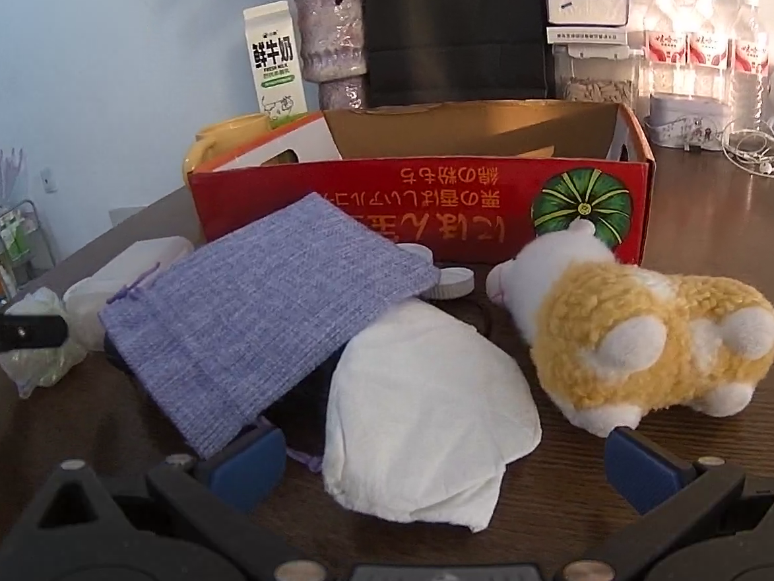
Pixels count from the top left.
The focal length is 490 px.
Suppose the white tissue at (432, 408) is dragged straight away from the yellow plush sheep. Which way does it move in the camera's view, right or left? left
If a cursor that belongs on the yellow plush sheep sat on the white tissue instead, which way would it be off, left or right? left
